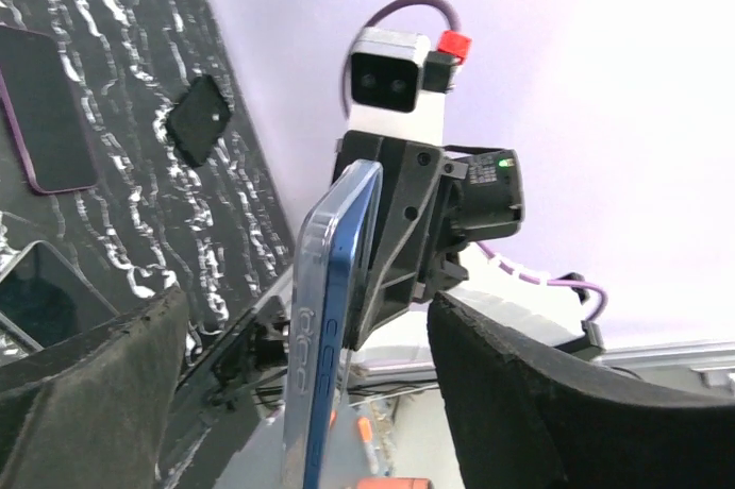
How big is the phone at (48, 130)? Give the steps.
Physical size ≈ 14.8 cm
Edge pixels: (13, 27), (69, 190)
Size in the image = √((69 − 13)² + (190 − 27)²) = 172 px
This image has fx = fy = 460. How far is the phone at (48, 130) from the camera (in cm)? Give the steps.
Depth = focal length × physical size ÷ size in the image = 460 × 14.8 ÷ 172 = 39.6 cm
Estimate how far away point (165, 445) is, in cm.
46.6
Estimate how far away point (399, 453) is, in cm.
108.1
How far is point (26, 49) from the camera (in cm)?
40.5
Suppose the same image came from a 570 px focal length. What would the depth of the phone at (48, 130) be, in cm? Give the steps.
Depth = focal length × physical size ÷ size in the image = 570 × 14.8 ÷ 172 = 49.0 cm
